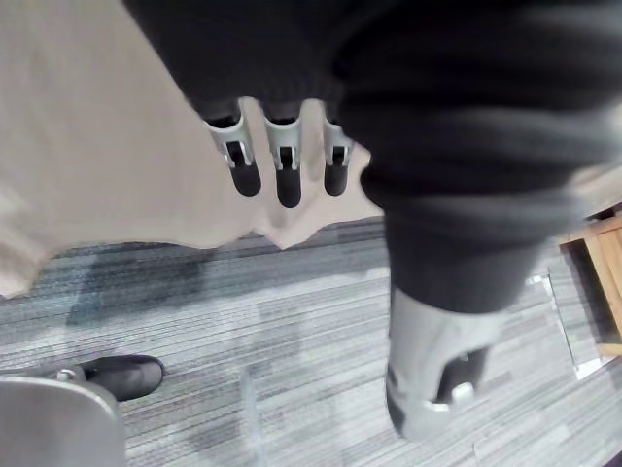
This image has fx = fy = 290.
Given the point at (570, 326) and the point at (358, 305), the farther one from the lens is the point at (570, 326).
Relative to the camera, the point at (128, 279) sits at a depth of 51.4cm.
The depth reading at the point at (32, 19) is 12.0cm.
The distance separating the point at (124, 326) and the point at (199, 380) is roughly 15.9cm.
